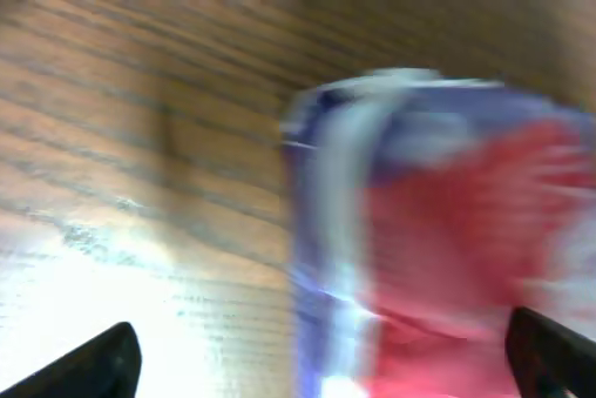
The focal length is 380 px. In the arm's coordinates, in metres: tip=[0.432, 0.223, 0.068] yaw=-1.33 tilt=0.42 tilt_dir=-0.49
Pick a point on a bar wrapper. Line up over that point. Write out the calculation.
Bar wrapper: at (459, 218)
Going straight down, the gripper lands at: (264, 270)
Error right in the picture ≈ 0.095 m
Error up in the picture ≈ 0.020 m
Picture right, in the arm's axes = (cos(yaw), sin(yaw)) = (cos(-1.33), sin(-1.33)) = (0.238, -0.971)
Picture up, in the arm's axes = (-sin(yaw), cos(yaw)) = (0.971, 0.238)
Move = error right · picture right + error up · picture up = 0.095 · (0.238, -0.971) + 0.020 · (0.971, 0.238) = (0.042, -0.087) m
Goal = tip + move = (0.432, 0.223) + (0.042, -0.087) = (0.474, 0.136) m
Length of the move = √(0.042² + (-0.087)²) = 0.097 m
Already lined up (within 0.02 m)? 0.097 ≥ 0.02, so no
